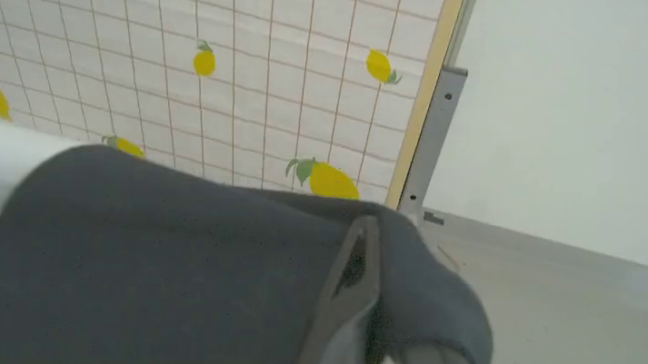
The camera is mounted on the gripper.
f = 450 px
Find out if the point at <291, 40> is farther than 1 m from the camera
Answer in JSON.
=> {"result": false}
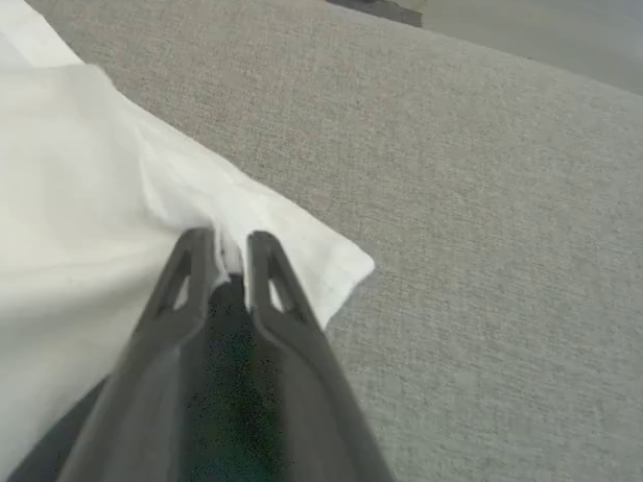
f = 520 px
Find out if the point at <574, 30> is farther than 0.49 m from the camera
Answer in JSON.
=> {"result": true}
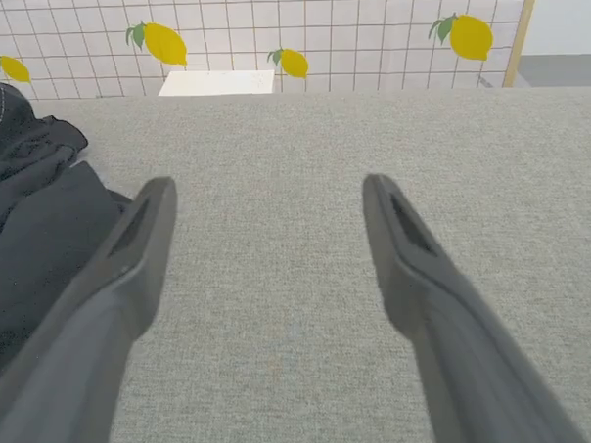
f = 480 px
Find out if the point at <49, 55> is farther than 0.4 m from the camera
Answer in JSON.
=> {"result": true}
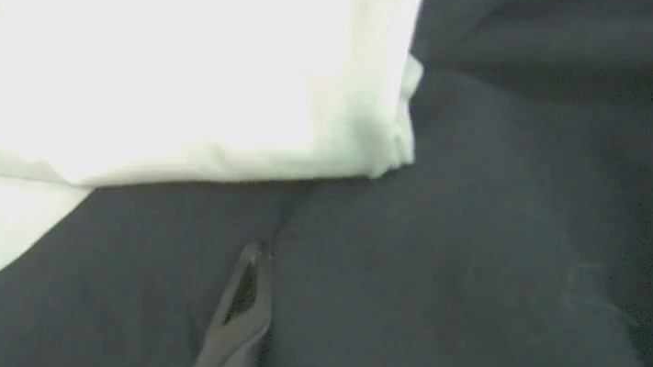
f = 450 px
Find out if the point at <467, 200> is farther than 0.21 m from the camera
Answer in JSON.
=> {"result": false}
